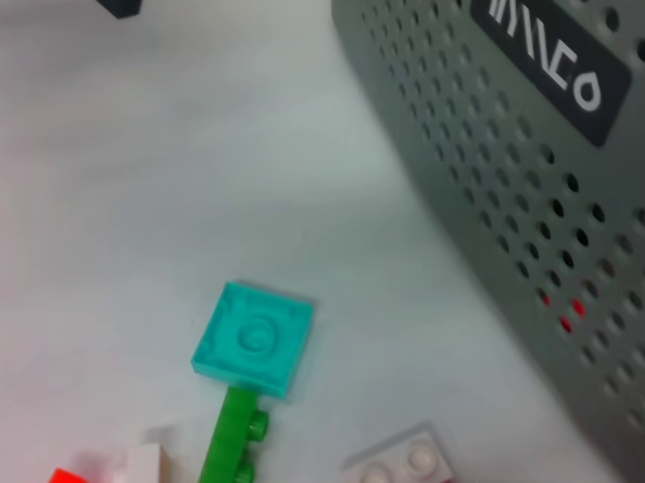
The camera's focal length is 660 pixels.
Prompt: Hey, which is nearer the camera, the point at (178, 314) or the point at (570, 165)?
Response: The point at (570, 165).

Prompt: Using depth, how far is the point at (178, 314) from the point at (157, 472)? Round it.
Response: 6 centimeters.

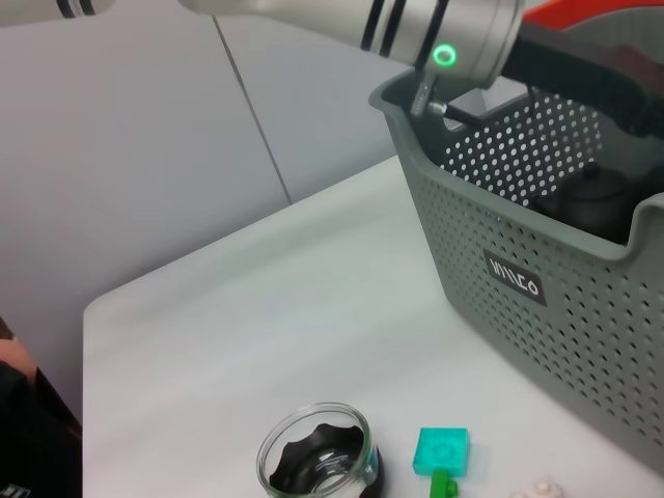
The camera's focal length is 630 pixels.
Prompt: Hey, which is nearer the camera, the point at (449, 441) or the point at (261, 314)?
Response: The point at (449, 441).

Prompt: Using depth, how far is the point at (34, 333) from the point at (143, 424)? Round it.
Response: 38 centimeters.

